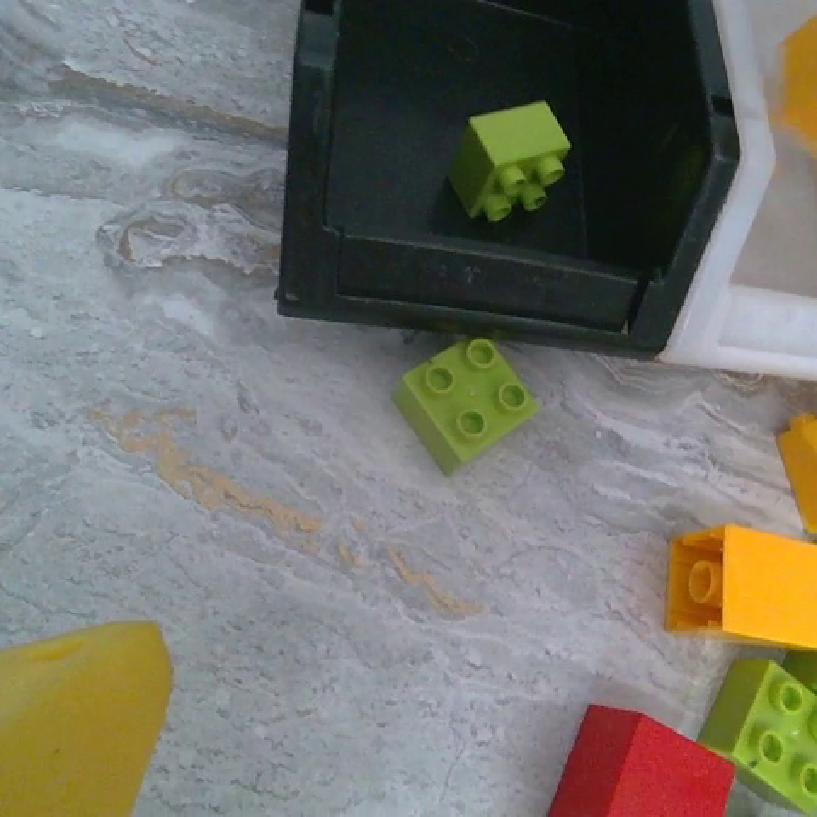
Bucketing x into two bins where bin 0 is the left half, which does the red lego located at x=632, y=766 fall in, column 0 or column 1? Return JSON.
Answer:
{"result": "column 1"}
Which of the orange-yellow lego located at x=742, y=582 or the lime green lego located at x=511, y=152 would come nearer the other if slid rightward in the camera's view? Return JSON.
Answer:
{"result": "the lime green lego"}
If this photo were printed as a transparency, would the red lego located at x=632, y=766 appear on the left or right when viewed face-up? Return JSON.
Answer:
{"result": "right"}
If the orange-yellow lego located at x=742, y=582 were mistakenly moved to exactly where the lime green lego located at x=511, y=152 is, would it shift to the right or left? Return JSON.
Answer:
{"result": "left"}
